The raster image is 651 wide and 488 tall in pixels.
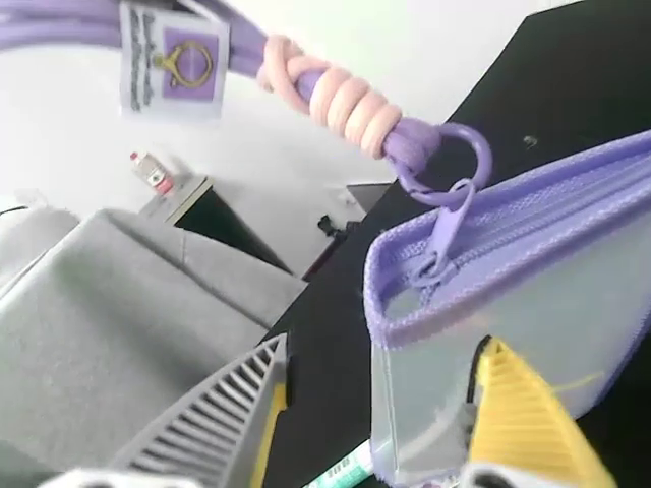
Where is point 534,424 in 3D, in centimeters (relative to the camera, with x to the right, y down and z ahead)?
(4.1, 3.4, 9.0)

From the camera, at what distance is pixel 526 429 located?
8.9cm

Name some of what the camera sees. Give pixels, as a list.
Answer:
- zip puller [439, 229]

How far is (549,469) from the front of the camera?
7.8 cm

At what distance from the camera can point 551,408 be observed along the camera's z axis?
0.302 ft

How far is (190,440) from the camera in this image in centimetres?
8.6

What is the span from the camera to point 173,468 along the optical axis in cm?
8.0

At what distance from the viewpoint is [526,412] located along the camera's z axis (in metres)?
0.094

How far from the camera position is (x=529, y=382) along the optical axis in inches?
4.01

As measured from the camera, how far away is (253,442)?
0.312 feet
